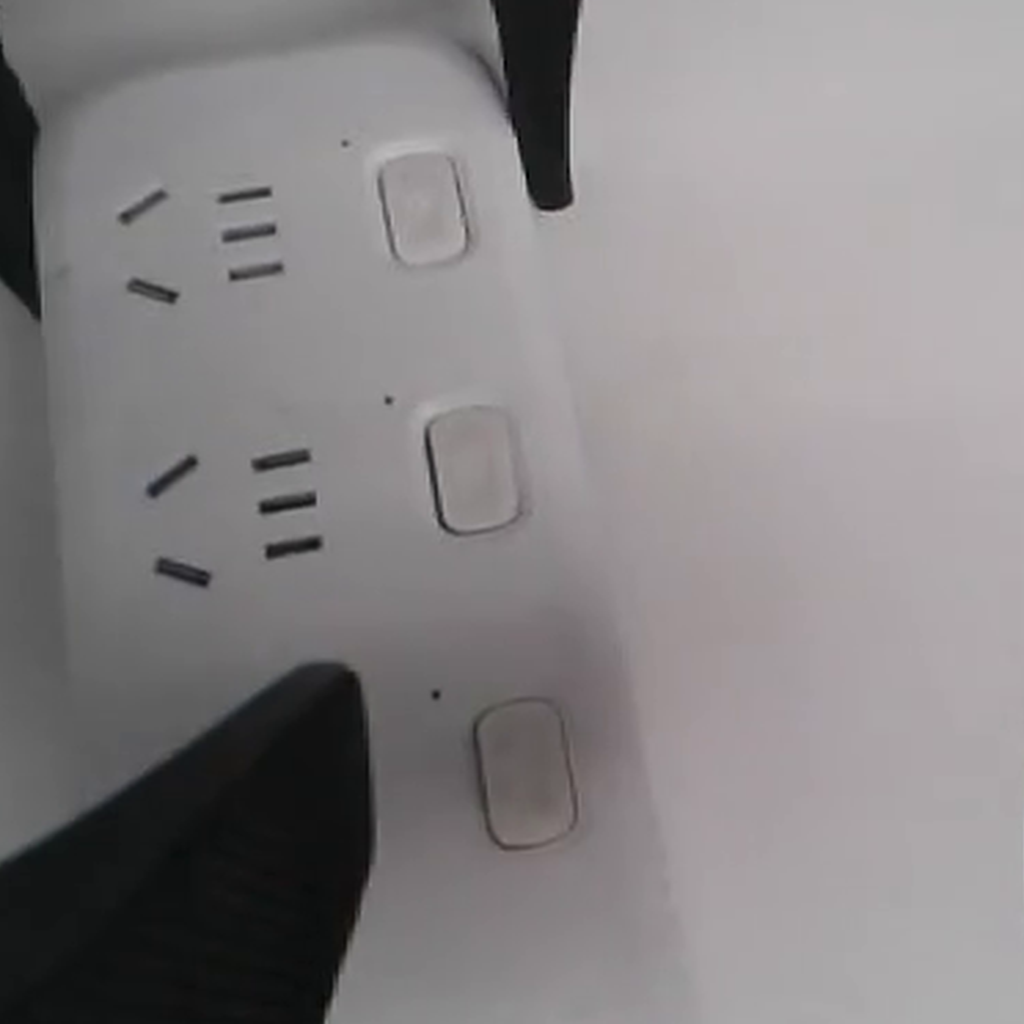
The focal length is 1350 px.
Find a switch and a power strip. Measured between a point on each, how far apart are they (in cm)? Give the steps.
Switch: at (419, 183), depth ≈ 20.0 cm
Power strip: at (315, 422), depth ≈ 18.7 cm
Gap across the image ≈ 3.7 cm
Depth gap = 20.0 − 18.7 = 1.3 cm
Distance = √(gap across the image² + depth gap²) = √(3.7² + 1.3²) = 3.9 cm
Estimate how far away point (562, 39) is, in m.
0.191
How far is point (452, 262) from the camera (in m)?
0.197
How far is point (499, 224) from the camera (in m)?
0.201
